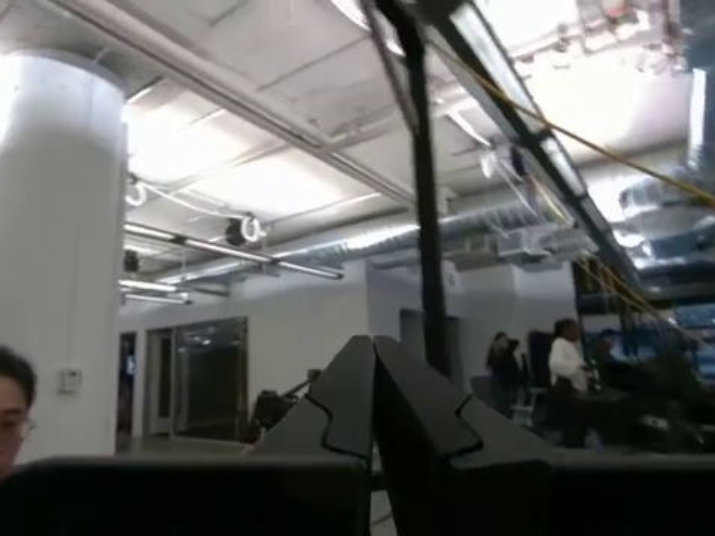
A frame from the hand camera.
### what is distance between the spot at pixel 90,63 and the spot at pixel 565,304
In m, please. Return JSON.
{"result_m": 4.96}

### Estimate the camera's range to the spot at pixel 565,304. In m, please. Return JSON.
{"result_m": 5.42}

### Work out how far the spot at pixel 131,87 is from the camera's viewpoint. In m, please. Return JSON.
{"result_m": 3.04}

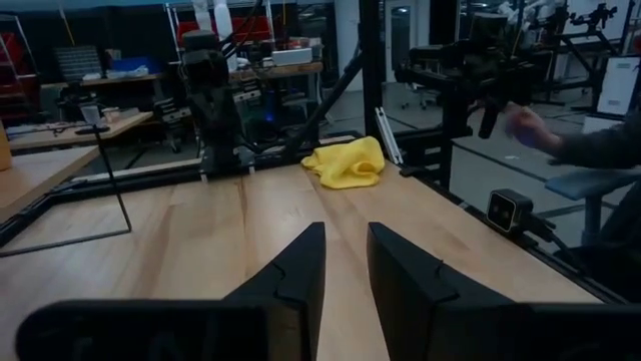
### what is distance between the spot at pixel 152,77 and the spot at pixel 16,25
In m, please. Return JSON.
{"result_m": 1.95}

### Estimate the camera's range to the spot at pixel 601,45. In m, please. Return JSON.
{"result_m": 3.47}

### Work out how far the spot at pixel 16,25 is from the camera's viewpoint. In m, please. Return JSON.
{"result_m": 4.05}

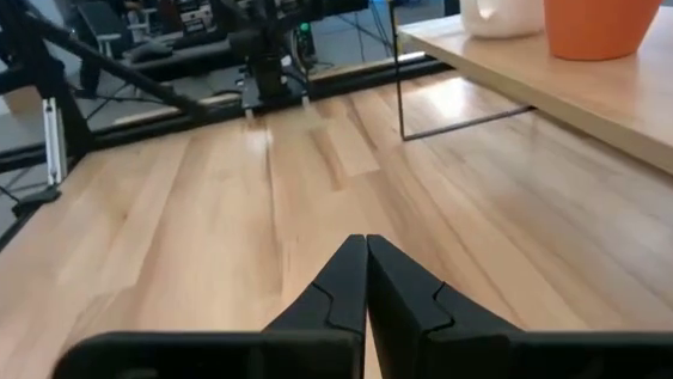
### what is distance between the spot at pixel 106,57 and the spot at pixel 389,95
In m, please. Return JSON.
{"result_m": 0.49}

### Estimate the camera's range to the spot at pixel 542,151. In m, please. Return JSON.
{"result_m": 0.45}

### Work out how far the spot at pixel 159,325 is from the camera's viewpoint. In m, please. Return JSON.
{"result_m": 0.32}

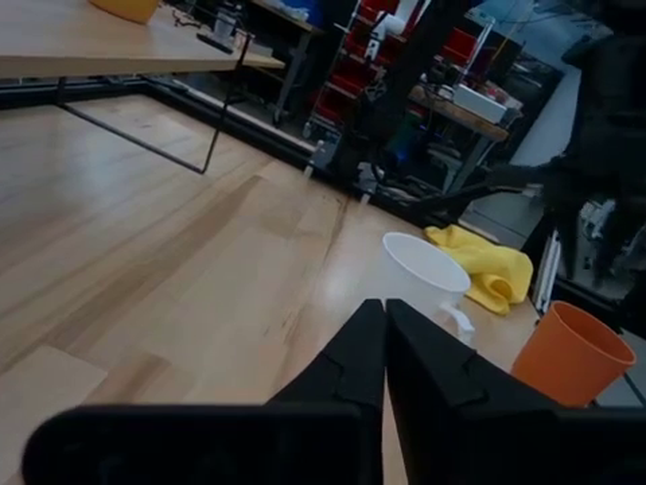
### what is distance between the spot at pixel 310,50 and the spot at pixel 436,328
In m, please. Return JSON.
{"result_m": 3.98}

### Estimate the camera's range to the spot at pixel 539,332. In m, please. Return JSON.
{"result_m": 0.38}

### Work out how far the spot at pixel 310,50 is from the camera's viewpoint. In m, please. Return JSON.
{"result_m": 3.71}

